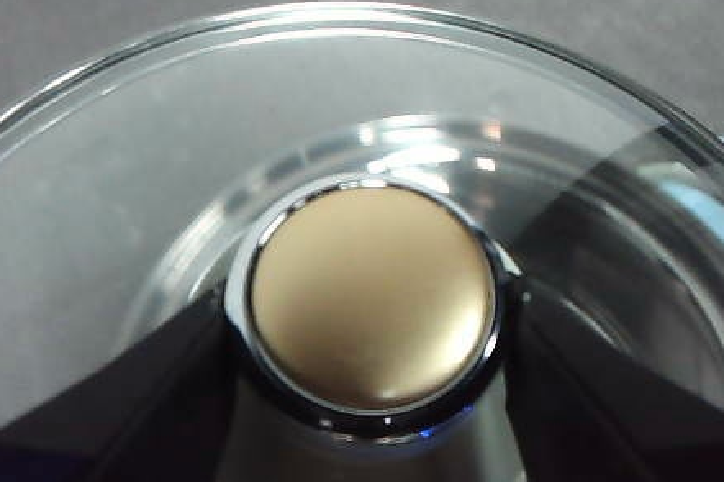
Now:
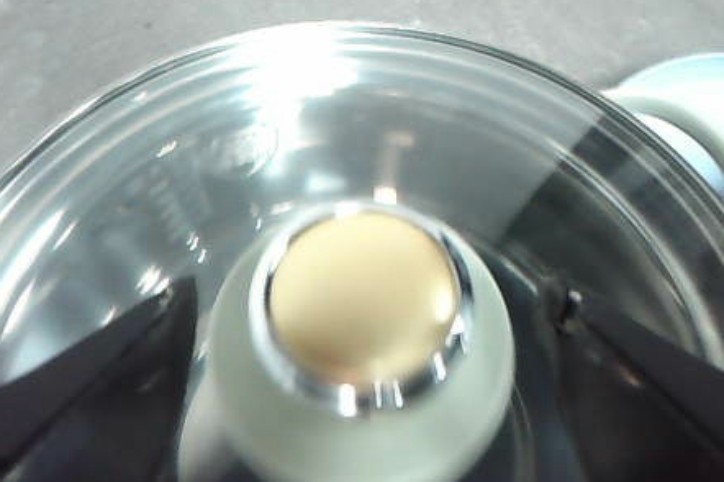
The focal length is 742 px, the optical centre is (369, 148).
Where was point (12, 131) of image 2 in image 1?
[165, 193]
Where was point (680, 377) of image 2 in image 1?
on the gripper
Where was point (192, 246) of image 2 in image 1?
hidden
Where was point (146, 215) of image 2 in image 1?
hidden
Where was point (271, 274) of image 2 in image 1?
moved
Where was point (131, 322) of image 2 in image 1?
on the gripper
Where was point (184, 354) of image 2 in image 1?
on the gripper
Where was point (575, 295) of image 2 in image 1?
on the gripper
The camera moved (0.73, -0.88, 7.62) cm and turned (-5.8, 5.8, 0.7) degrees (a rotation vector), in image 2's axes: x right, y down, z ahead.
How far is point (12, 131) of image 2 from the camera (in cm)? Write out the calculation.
Match in image 1: (165, 193)
Lens distortion: small
With the camera's turn undone = (165, 193) rotated by (5.8, -5.8, -0.7) degrees = (82, 121)
Disparity in x = 82 - 12 = 70 px
Pixels from centre = 82 - 369 = -287 px
Depth = (focal length · move right - pixels from centre · move ahead) / disparity = (742 · 0.73 - (-287) · 7.62) / 70 = (541.66 - (-2186.94)) / 70 = 2728.6 / 70 = 39.0 cm
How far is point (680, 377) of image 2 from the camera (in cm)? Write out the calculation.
Match in image 1: it moves with the camera, so can't triangulate
Depth ≈ 9.2 cm
